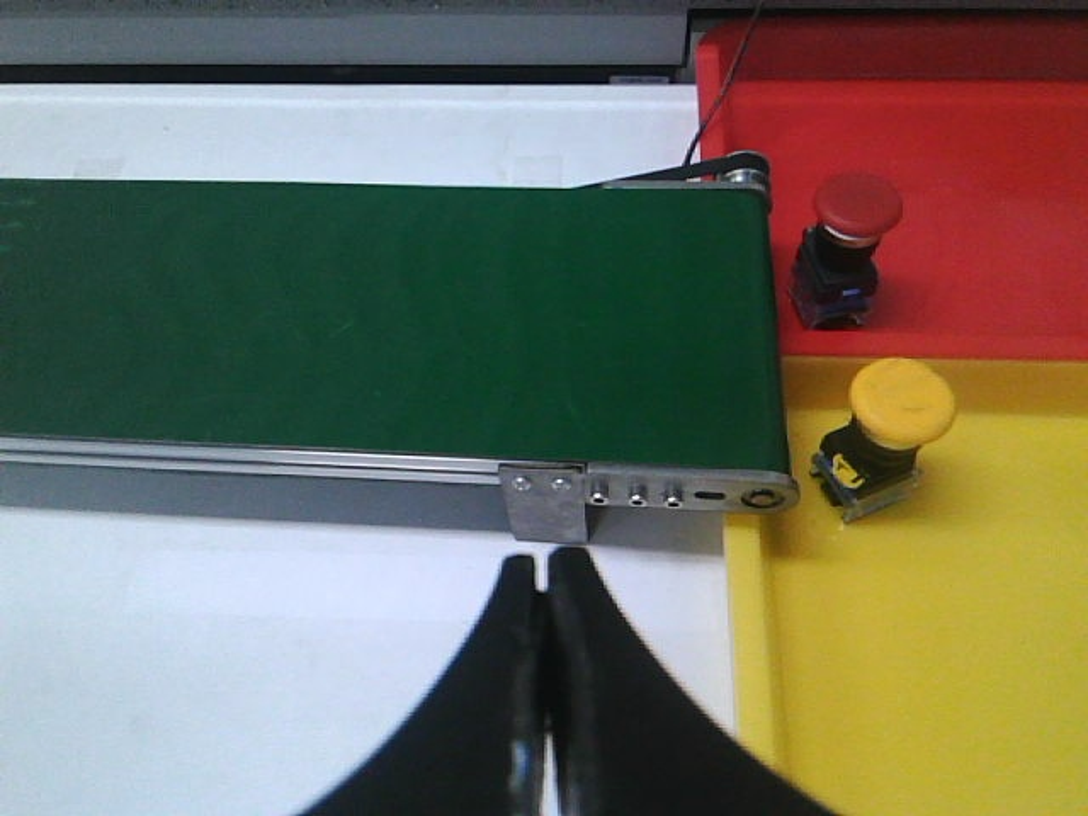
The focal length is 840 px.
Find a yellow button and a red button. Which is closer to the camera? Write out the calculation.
Yellow button: pixel (901, 400), depth ≈ 31.7 cm
Red button: pixel (859, 204), depth ≈ 37.4 cm
Comparison: 31.7 < 37.4
Closer to the camera: yellow button
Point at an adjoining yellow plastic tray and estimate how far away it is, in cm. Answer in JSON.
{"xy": [912, 641], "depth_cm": 34.2}
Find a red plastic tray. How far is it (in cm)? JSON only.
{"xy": [957, 106], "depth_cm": 51.8}
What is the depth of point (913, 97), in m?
0.524
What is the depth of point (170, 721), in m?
0.344
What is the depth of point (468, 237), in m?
0.387
